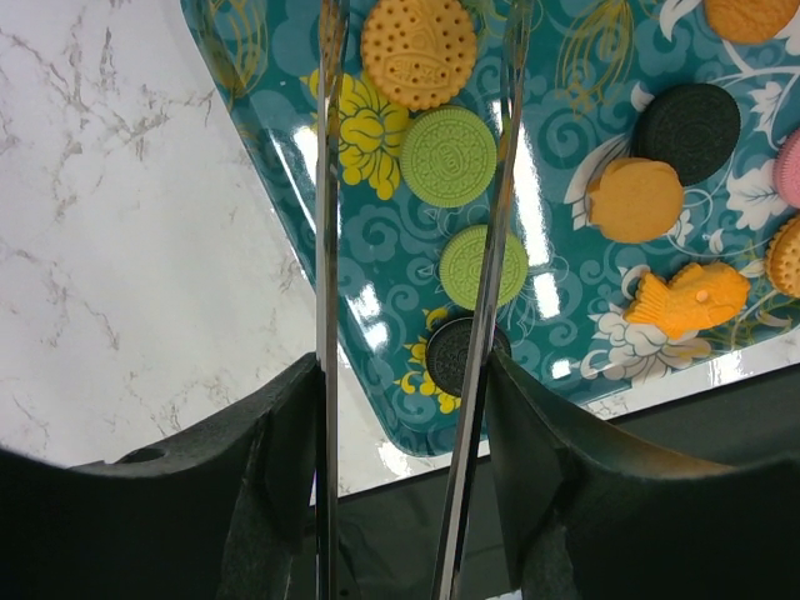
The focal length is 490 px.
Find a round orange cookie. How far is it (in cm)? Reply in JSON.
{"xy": [419, 50], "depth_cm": 20.4}
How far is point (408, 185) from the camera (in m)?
0.23
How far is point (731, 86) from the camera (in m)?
0.23
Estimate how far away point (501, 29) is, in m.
0.21
